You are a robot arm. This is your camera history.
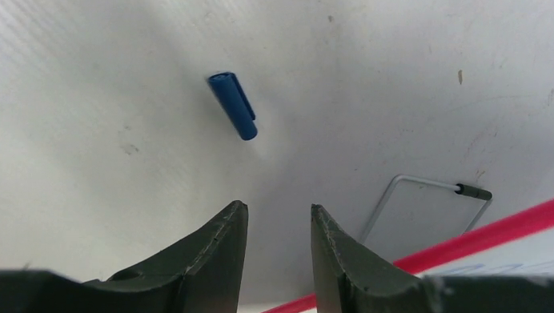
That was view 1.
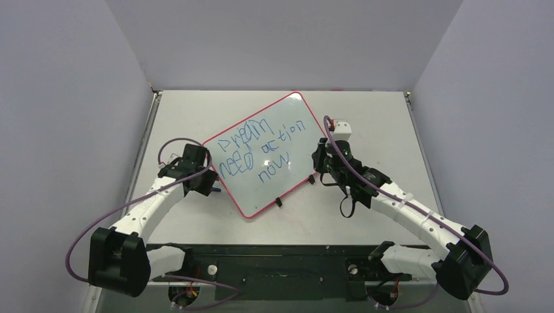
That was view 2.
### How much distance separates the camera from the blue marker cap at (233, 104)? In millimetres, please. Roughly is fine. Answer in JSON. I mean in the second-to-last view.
{"estimate_mm": 192}

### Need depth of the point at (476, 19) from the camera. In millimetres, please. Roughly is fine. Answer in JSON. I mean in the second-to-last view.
{"estimate_mm": 233}

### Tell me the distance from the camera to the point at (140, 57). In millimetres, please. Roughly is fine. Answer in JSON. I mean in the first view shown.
{"estimate_mm": 169}

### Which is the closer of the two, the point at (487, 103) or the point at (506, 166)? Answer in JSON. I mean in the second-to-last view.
{"estimate": "point at (487, 103)"}

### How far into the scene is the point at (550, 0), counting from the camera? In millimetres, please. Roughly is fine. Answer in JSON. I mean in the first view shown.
{"estimate_mm": 249}

